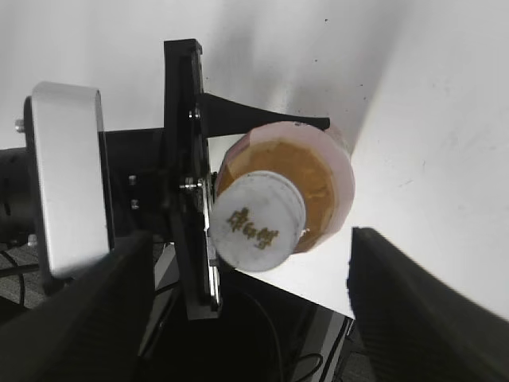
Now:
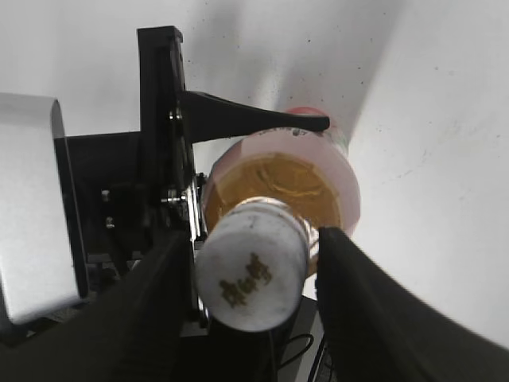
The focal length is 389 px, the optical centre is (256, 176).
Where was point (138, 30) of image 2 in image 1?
[165, 42]
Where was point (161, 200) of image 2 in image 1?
[179, 186]
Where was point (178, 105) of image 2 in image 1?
[197, 106]
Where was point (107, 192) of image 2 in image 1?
[134, 177]
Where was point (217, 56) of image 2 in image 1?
[232, 73]
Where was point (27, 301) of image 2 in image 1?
[66, 255]
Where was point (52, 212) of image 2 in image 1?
[91, 180]
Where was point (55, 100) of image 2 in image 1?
[97, 90]
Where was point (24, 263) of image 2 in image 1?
[65, 222]
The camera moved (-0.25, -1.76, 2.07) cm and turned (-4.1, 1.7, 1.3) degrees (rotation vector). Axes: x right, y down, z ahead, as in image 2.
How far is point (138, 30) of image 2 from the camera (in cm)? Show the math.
Match in image 1: (165, 42)
Lens distortion: small
With the camera's turn undone = (165, 42) rotated by (4.1, -1.7, -1.3) degrees = (147, 11)
Shift in y = 11 − 30 = -19 px
Pixels from centre = 11 − 176 = -165 px
Depth = (focal length × move down − pixels from centre × move ahead) / shift = (389 × (-1.76) − (-165) × 2.07) / (-19) = (-684.64 − (-341.55)) / (-19) = -343.09 / (-19) = 18.1 cm
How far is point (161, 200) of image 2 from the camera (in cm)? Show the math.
Match in image 1: (179, 186)
Lens distortion: small
With the camera's turn undone = (179, 186) rotated by (4.1, -1.7, -1.3) degrees = (167, 160)
Shift in y = 160 − 200 = -40 px
Pixels from centre = 160 − 176 = -16 px
Depth = (focal length × move down − pixels from centre × move ahead) / shift = (389 × (-1.76) − (-16) × 2.07) / (-40) = (-684.64 − (-33.12)) / (-40) = -651.52 / (-40) = 16.3 cm
